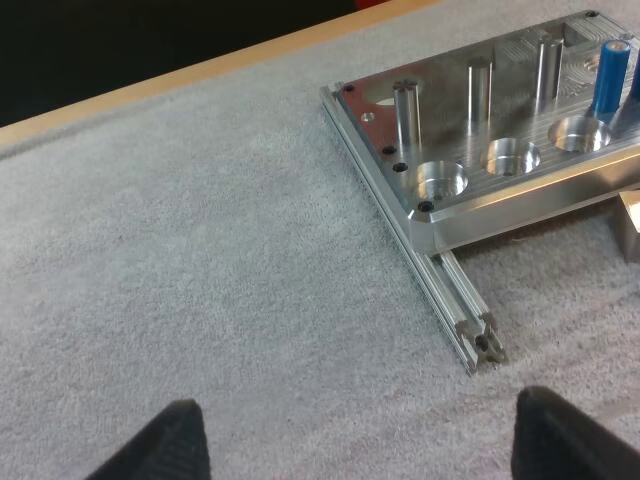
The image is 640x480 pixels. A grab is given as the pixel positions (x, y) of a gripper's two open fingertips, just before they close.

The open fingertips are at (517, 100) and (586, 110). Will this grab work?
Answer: No

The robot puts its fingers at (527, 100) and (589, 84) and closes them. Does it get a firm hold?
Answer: No

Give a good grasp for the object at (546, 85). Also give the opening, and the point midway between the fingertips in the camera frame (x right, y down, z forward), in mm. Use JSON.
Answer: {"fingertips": [[518, 87], [578, 71]], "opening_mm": 46, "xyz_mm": [158, -125, 448]}

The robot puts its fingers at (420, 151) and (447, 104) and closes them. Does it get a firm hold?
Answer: No

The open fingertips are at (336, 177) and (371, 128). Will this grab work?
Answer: No

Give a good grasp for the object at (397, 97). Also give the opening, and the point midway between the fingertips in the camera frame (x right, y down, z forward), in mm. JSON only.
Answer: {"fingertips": [[380, 118], [434, 127]], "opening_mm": 42, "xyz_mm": [54, -92, 439]}

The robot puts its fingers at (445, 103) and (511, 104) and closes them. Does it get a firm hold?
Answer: Yes

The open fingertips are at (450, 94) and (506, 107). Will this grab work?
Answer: Yes

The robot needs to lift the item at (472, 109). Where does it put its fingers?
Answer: [[451, 101], [505, 99]]

